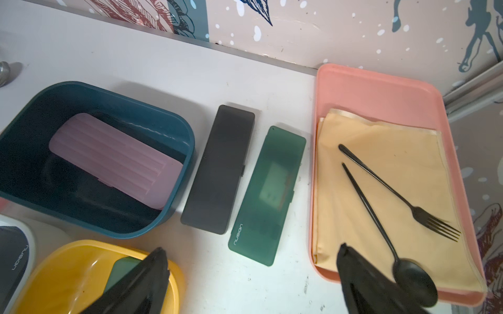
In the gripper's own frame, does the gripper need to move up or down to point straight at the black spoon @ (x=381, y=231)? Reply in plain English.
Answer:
The gripper should go down.
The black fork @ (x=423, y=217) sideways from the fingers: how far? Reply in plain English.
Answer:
It's 11.2 inches right.
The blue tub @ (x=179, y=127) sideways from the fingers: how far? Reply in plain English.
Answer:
It's 4.6 inches left.
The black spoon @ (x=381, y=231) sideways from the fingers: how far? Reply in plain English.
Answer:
It's 8.1 inches right.
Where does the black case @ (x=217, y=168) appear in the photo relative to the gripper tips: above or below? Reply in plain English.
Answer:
In the photo, the black case @ (x=217, y=168) is above the gripper tips.
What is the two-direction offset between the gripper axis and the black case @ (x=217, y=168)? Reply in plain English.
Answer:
To line the gripper up with the black case @ (x=217, y=168) in its own frame, it should move 2.2 inches left and 2.1 inches down.
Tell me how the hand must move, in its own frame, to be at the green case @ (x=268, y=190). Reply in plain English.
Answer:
It's 0.9 inches right, 3.3 inches down and 6.4 inches forward in the gripper's frame.
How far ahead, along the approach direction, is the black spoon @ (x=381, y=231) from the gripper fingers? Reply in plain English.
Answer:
Approx. 5.5 inches.
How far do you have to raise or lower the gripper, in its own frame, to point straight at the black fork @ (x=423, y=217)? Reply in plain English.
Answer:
It's 5.1 inches down.
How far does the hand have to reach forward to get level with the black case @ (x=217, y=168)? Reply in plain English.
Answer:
I'd say 7.0 inches.
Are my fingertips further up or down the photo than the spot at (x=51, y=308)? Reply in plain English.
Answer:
The fingertips are further up in the photo.
